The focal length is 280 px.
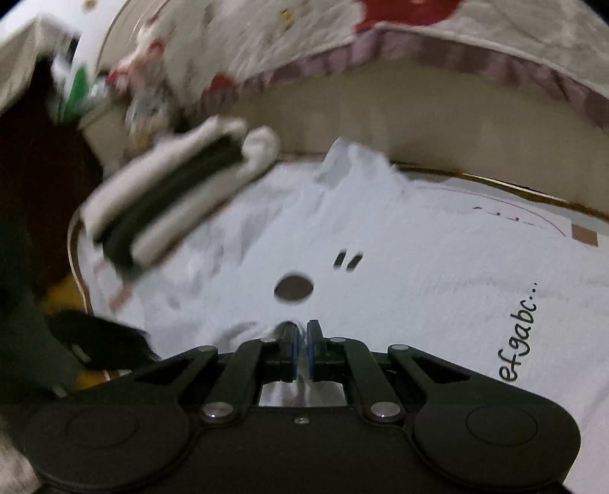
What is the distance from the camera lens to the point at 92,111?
2.349ft

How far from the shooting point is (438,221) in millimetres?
342

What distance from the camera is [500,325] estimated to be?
0.219 metres

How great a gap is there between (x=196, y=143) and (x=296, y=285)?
1.206 feet

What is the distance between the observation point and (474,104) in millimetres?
292

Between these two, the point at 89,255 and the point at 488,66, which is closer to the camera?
the point at 488,66

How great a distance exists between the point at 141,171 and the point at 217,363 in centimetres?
51.7

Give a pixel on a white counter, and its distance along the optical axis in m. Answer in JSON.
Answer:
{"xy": [495, 212], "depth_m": 0.318}

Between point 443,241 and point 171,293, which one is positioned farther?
point 171,293

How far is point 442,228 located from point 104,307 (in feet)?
1.965

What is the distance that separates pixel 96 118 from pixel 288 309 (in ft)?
3.400

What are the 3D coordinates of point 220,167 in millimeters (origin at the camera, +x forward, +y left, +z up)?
(540, 162, 198)

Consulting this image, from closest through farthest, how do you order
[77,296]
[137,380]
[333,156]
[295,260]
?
[137,380]
[295,260]
[333,156]
[77,296]

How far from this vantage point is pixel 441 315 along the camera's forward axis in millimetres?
253

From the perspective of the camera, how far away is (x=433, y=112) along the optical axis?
349 mm

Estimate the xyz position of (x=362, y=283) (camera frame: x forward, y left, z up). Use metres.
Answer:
(0.315, -0.071, -0.021)

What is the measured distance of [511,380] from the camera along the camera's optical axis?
0.180 meters

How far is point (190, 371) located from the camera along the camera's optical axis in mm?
72
